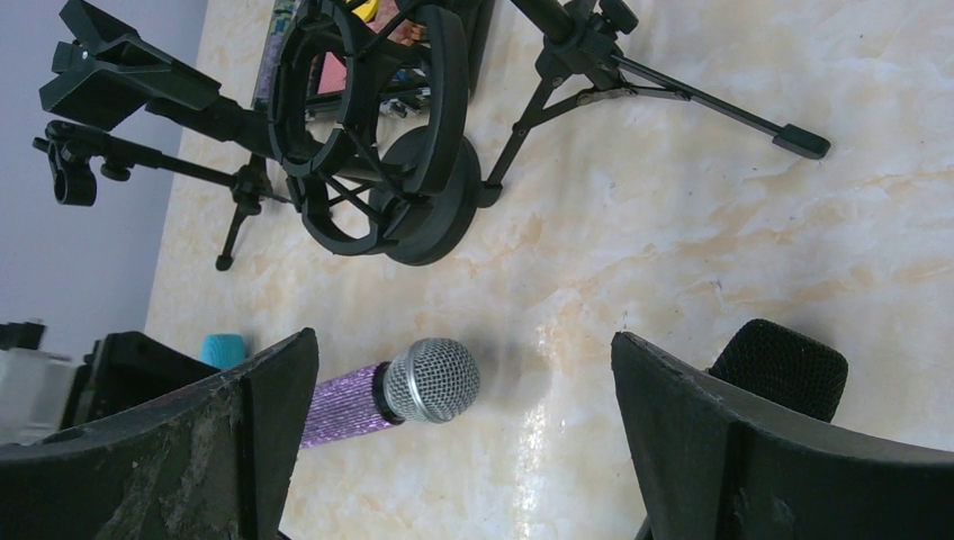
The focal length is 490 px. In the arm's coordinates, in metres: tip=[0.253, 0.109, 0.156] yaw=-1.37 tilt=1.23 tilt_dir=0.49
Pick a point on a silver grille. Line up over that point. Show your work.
Silver grille: pixel (432, 377)
Where the gripper would land: (640, 366)
Error right in the image ~ -0.097 m
Error up in the image ~ -0.005 m
Image right, in the arm's axes = (cos(yaw), sin(yaw)) = (cos(-1.37), sin(-1.37)) = (0.199, -0.980)
Image up, in the arm's axes = (-sin(yaw), cos(yaw)) = (0.980, 0.199)
Move = error right * image right + error up * image up = -0.097 * (0.199, -0.980) + (-0.005) * (0.980, 0.199) = (-0.024, 0.094) m
Goal = tip + move = (0.253, 0.109) + (-0.024, 0.094) = (0.229, 0.203) m
Length of the move = sqrt((-0.024)**2 + 0.094**2) = 0.097 m
Lined up before the move (within 0.02 m)? 0.097 >= 0.02, so no
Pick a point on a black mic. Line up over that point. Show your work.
Black mic: pixel (773, 362)
Where the gripper would land: (640, 366)
Error right in the image ~ 0.068 m
Error up in the image ~ -0.004 m
Image right, in the arm's axes = (cos(yaw), sin(yaw)) = (cos(-1.37), sin(-1.37)) = (0.199, -0.980)
Image up, in the arm's axes = (-sin(yaw), cos(yaw)) = (0.980, 0.199)
Move = error right * image right + error up * image up = 0.068 * (0.199, -0.980) + (-0.004) * (0.980, 0.199) = (0.010, -0.067) m
Goal = tip + move = (0.253, 0.109) + (0.010, -0.067) = (0.263, 0.042) m
Length of the move = sqrt(0.010**2 + (-0.067)**2) = 0.068 m
Lined up before the move (within 0.02 m)? 0.068 >= 0.02, so no
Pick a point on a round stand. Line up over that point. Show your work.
Round stand: pixel (432, 241)
Where the gripper would land: (640, 366)
Error right in the image ~ -0.139 m
Error up in the image ~ 0.095 m
Image right, in the arm's axes = (cos(yaw), sin(yaw)) = (cos(-1.37), sin(-1.37)) = (0.199, -0.980)
Image up, in the arm's axes = (-sin(yaw), cos(yaw)) = (0.980, 0.199)
Move = error right * image right + error up * image up = -0.139 * (0.199, -0.980) + 0.095 * (0.980, 0.199) = (0.065, 0.155) m
Goal = tip + move = (0.253, 0.109) + (0.065, 0.155) = (0.318, 0.264) m
Length of the move = sqrt(0.065**2 + 0.155**2) = 0.168 m
Lined up before the move (within 0.02 m)? 0.168 >= 0.02, so no
